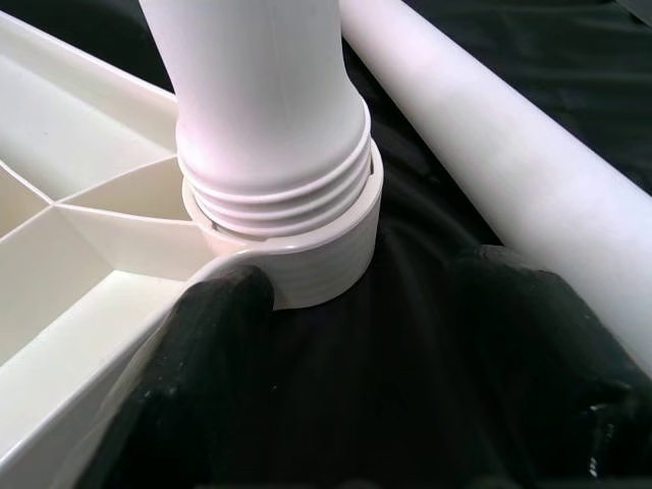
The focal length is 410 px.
**I want to know how far the white threaded tube leg at (269, 113) is from the camera. [metres] Answer in JSON.**
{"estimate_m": 0.08}

**Of the point at (154, 291) and the point at (337, 84), which sits deeper in the scene? Answer in JSON.**
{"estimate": "point at (154, 291)"}

**how far away is the point at (536, 209) from the camera in this shot
[metres] Answer in JSON.**
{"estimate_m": 0.12}

**Say the depth of the point at (372, 304). [metres] Answer in JSON.**
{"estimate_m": 0.12}

**the depth at the point at (372, 279)? [metres] Answer in JSON.**
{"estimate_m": 0.13}

**Quick one: depth of the point at (284, 213)? [metres] Answer in JSON.**
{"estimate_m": 0.09}

**please estimate depth for the point at (193, 65)
[metres] Answer in JSON.**
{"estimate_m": 0.07}

**How long would a straight line from the white threaded tube leg at (269, 113) to the point at (536, 209) be? [metres] Answer in JSON.**
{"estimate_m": 0.08}

